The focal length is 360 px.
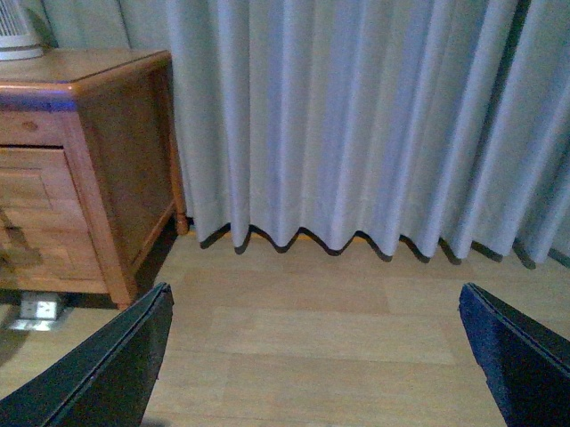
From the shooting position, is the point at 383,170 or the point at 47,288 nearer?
the point at 47,288

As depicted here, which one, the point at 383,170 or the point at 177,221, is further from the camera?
the point at 177,221

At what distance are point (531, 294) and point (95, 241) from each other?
99.4 centimetres

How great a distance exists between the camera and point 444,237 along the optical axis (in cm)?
93.7

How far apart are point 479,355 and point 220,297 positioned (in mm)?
814

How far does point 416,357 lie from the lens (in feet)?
2.360

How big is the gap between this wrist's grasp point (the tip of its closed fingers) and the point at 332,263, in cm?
89.5

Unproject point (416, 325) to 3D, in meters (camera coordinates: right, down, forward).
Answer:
(0.295, 0.242, 0.794)

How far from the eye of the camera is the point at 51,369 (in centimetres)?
6.6

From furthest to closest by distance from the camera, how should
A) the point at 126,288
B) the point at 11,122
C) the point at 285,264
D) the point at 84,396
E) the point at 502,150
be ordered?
the point at 285,264 > the point at 502,150 > the point at 126,288 > the point at 11,122 > the point at 84,396

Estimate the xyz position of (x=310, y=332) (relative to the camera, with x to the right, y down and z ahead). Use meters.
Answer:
(0.055, 0.250, 0.773)

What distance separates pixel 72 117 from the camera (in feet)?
1.622

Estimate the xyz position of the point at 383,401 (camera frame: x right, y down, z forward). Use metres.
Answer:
(0.177, 0.332, 0.634)

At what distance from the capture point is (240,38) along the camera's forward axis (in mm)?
713

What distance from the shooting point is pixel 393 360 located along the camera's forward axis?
710mm

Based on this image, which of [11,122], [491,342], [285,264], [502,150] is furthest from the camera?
[285,264]

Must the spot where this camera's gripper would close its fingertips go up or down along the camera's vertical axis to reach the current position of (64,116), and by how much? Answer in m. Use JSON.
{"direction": "up", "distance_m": 0.166}

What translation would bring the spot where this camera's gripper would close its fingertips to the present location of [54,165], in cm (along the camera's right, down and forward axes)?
(-36.3, -10.4, 44.2)

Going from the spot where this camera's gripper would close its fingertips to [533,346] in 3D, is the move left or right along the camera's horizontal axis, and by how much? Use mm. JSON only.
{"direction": "right", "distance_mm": 44}

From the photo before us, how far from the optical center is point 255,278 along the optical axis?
92.1 cm

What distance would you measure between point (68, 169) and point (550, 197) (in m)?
1.036

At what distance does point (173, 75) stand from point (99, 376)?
0.794 m

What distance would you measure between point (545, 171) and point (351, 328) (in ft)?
1.948

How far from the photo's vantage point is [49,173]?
1.801 ft

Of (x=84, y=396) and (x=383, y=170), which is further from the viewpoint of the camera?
(x=383, y=170)

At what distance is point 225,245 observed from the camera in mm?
1038

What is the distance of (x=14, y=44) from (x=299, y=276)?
77.5 cm
